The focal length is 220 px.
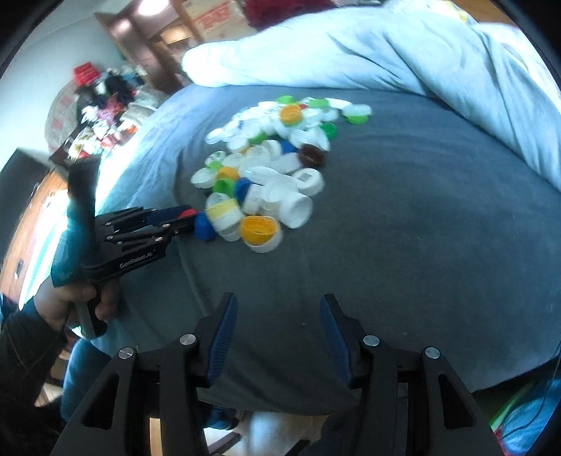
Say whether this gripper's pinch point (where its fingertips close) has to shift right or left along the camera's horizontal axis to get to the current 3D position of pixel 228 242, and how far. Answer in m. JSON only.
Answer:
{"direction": "left", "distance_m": 0.050}

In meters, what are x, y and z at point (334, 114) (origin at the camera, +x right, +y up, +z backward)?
(0.079, 0.175, -0.260)

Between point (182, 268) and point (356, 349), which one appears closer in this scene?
point (356, 349)

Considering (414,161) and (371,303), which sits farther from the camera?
(414,161)

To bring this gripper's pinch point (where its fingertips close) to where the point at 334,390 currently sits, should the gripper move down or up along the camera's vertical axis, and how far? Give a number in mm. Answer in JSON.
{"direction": "down", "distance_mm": 68}

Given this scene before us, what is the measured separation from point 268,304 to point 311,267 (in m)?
0.046

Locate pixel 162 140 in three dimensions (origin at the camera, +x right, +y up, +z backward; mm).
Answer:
(-337, 291, -524)

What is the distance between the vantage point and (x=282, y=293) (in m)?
0.172

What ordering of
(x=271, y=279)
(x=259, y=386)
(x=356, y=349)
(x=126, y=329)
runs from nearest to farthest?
(x=356, y=349)
(x=259, y=386)
(x=271, y=279)
(x=126, y=329)

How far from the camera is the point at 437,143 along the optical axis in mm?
187

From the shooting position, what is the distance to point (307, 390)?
129 millimetres

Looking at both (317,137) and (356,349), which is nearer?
(356,349)

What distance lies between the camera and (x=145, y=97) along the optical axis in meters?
1.471

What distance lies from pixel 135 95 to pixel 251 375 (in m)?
2.403

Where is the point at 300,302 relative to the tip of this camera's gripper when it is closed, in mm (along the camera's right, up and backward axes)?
(17, -11, -35)

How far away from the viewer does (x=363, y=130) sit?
9.40 inches

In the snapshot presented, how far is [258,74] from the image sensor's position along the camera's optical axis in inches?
18.05

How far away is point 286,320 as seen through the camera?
0.160 meters

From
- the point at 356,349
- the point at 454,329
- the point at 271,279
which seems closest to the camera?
the point at 356,349

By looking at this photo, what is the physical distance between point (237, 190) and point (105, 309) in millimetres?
212

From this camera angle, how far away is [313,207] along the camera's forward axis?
0.658 feet

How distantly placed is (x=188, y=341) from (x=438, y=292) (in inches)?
6.39

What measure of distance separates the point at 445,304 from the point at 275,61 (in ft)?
2.028

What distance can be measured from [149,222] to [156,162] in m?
0.295

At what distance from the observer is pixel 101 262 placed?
0.152m

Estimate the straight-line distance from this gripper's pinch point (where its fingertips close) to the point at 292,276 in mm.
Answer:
49

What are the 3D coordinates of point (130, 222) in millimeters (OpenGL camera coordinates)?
(-173, 21, -213)
